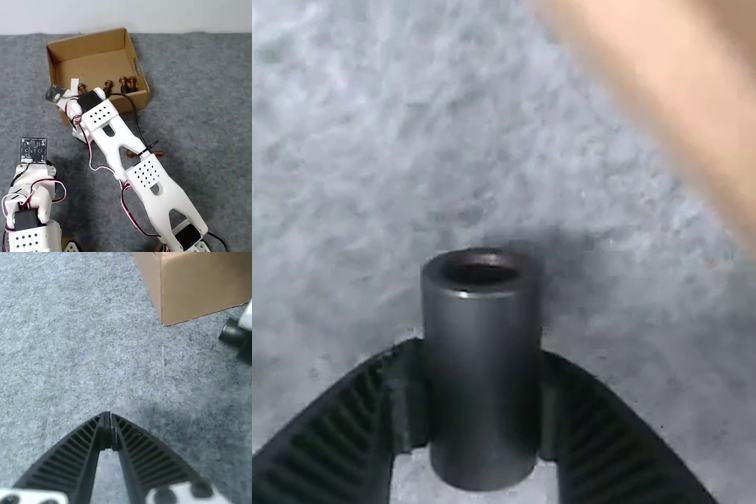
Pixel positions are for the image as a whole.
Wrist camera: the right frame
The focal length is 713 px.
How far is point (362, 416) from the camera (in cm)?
10.6
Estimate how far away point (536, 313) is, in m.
0.109
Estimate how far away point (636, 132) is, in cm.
11.9
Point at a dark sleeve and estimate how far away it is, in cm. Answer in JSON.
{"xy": [482, 320], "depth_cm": 10.3}
